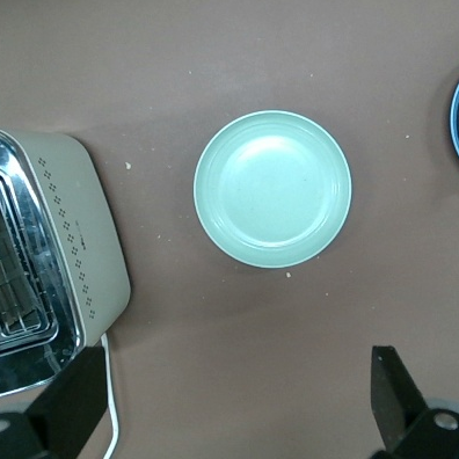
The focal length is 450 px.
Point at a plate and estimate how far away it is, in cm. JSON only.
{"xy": [271, 181], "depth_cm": 58.3}
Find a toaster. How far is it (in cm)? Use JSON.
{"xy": [19, 197], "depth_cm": 40.4}
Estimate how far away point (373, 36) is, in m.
0.580
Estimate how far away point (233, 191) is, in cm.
58.2
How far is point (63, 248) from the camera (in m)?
0.422
